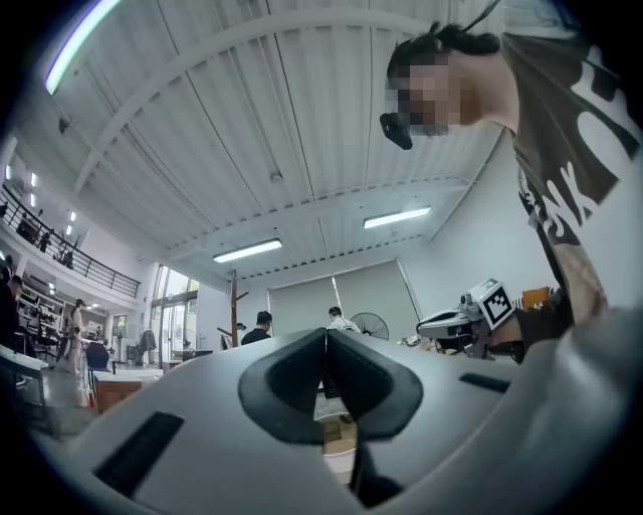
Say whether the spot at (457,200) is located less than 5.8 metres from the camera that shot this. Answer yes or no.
Yes.
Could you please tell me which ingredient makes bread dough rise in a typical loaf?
Yeast
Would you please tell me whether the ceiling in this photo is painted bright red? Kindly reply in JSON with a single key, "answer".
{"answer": "no"}
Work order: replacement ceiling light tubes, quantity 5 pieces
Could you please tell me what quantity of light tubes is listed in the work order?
5 pieces
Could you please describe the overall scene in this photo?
The photo shows a large, bright indoor workspace with a white ribbed ceiling, strip lights and a railed upper level on the left. A person in a dark printed T-shirt leans in on the right, wearing a device on their head, while other people are in the background. A pair of dark gripper jaws is in the foreground.
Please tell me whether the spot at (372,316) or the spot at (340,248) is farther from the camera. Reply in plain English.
I think the spot at (340,248).
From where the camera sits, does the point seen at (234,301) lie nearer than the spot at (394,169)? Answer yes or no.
Yes.
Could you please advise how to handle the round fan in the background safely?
Switch it off, then lift by its frame.
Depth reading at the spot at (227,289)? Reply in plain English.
Approximately 3.81 metres.
